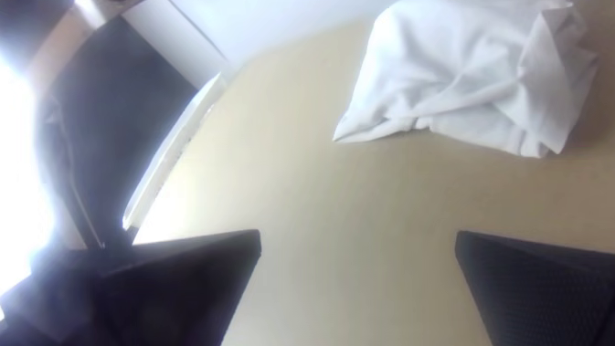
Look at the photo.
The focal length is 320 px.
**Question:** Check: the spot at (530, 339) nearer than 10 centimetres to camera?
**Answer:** yes

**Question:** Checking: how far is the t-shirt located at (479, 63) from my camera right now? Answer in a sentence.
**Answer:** From where the picture was taken, the t-shirt located at (479, 63) is about 24.9 centimetres away.

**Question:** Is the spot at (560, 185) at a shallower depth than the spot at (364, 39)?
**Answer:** yes

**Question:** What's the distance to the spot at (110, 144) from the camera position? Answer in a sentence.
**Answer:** In camera coordinates, the spot at (110, 144) has a depth of 135.6 centimetres.

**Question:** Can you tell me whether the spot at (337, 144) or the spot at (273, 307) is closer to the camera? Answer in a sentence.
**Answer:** In the comparison between the spot at (337, 144) and the spot at (273, 307), the closer to the camera is the spot at (273, 307).

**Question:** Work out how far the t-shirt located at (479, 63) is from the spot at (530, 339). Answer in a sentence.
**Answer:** In the real scene, the t-shirt located at (479, 63) and the spot at (530, 339) are separated by 26.5 centimetres, point to point.

